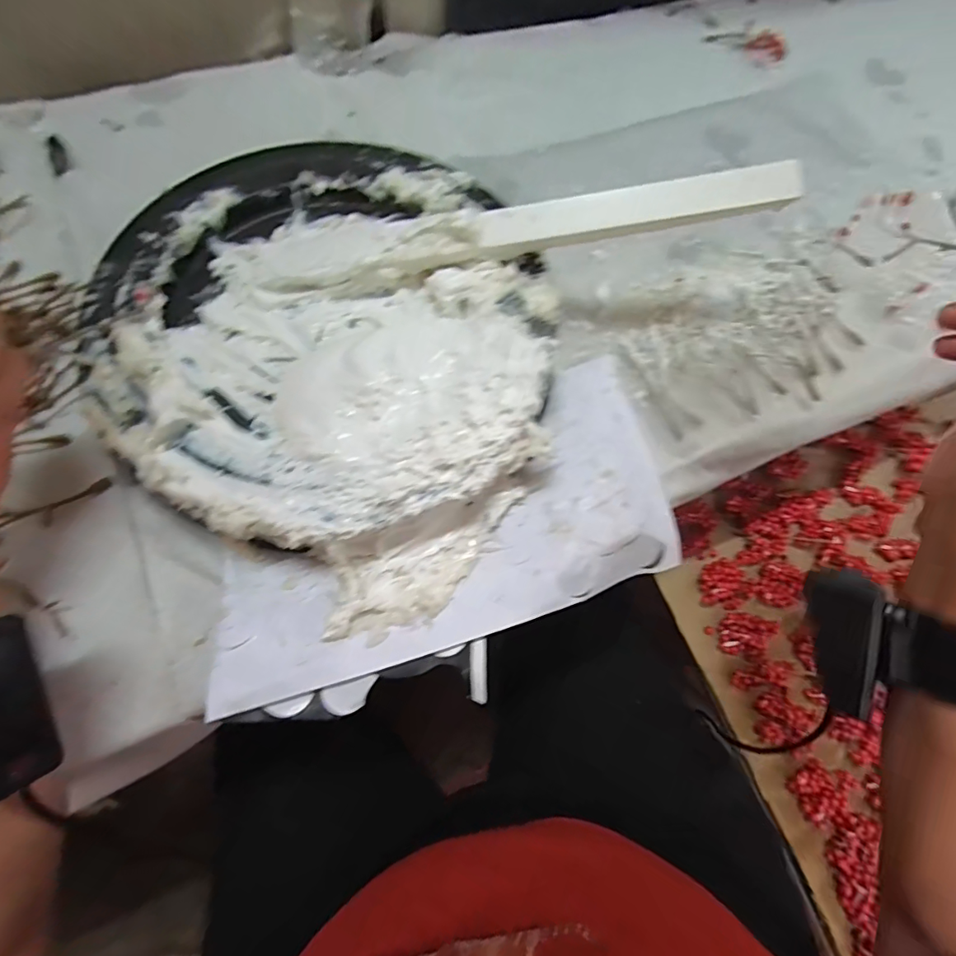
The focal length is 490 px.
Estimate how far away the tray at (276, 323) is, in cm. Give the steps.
Opposite edges: (330, 143), (330, 640)
True span ~ 31.2 cm
Span in pixels = 640 - 143 = 497 px
Distance = focal length * true span / span in pixels = 490 * 31.2 / 497 = 30.8 cm
